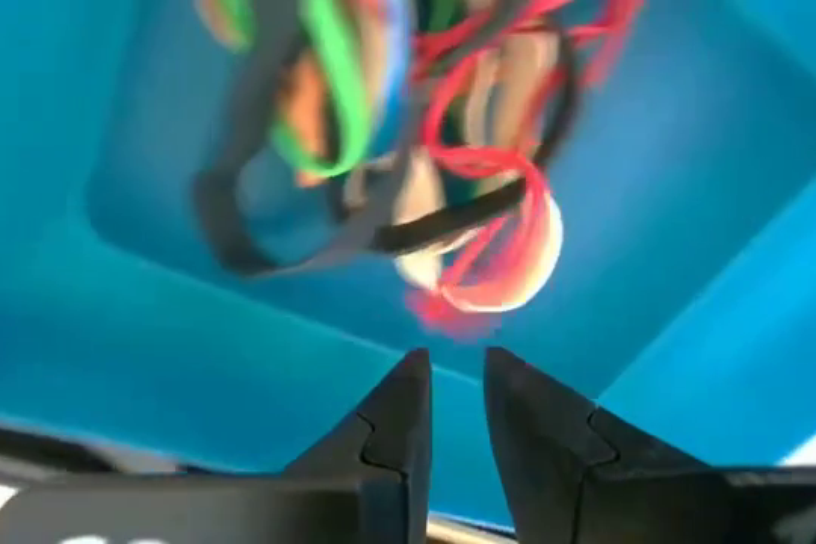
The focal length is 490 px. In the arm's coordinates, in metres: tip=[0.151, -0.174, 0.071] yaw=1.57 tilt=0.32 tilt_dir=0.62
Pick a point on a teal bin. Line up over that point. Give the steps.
Teal bin: at (704, 318)
Spot straight below the gripper: (414, 257)
Offset right in the image ≈ 0.129 m
Offset up in the image ≈ -0.056 m
Image right, in the arm's axes = (cos(yaw), sin(yaw)) = (cos(1.57), sin(1.57)) = (0.001, 1.000)
Image up, in the arm's axes = (-sin(yaw), cos(yaw)) = (-1.000, 0.001)
Move = offset right * image right + offset up * image up = 0.129 * (0.001, 1.000) + (-0.056) * (-1.000, 0.001) = (0.056, 0.129) m
Goal = tip + move = (0.151, -0.174) + (0.056, 0.129) = (0.207, -0.045) m
Distance to move = sqrt(0.056^2 + 0.129^2) = 0.141 m
Lined up before the move (within 0.02 m)? 0.141 >= 0.02, so no
